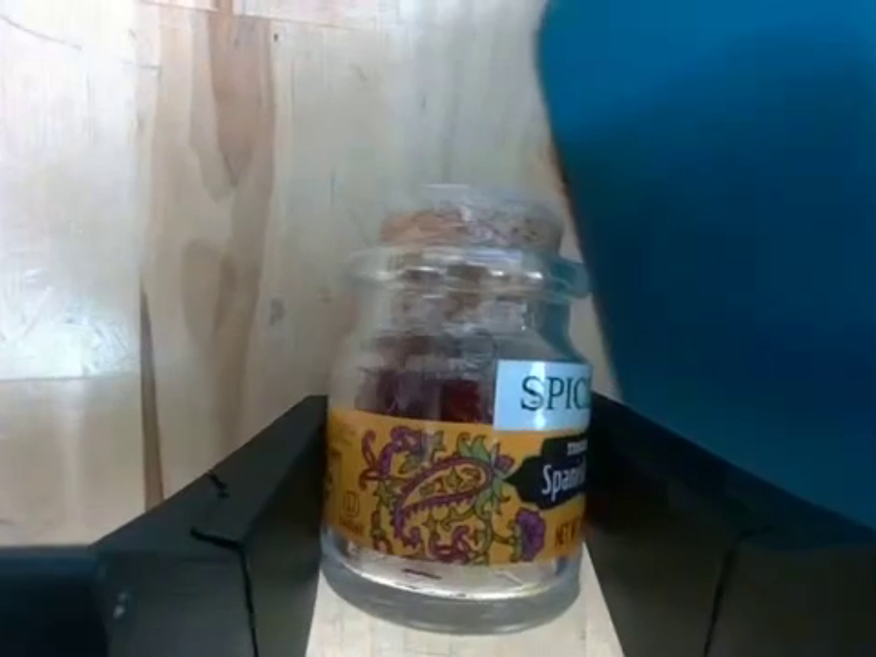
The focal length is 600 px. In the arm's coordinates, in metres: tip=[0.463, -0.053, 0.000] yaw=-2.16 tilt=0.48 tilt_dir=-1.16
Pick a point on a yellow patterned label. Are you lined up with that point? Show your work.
Yellow patterned label: pixel (448, 491)
Where the gripper would land: (462, 426)
Error right in the picture ≈ -0.013 m
Error up in the picture ≈ -0.004 m
Picture right, in the arm's axes = (cos(yaw), sin(yaw)) = (cos(-2.16), sin(-2.16)) = (-0.556, -0.831)
Picture up, in the arm's axes = (-sin(yaw), cos(yaw)) = (0.831, -0.556)
Move = error right * picture right + error up * picture up = -0.013 * (-0.556, -0.831) + (-0.004) * (0.831, -0.556) = (0.004, 0.013) m
Goal = tip + move = (0.463, -0.053) + (0.004, 0.013) = (0.467, -0.040) m
Length of the move = sqrt(0.004^2 + 0.013^2) = 0.014 m
Lined up (within 0.02 m)? 0.014 < 0.02, so yes
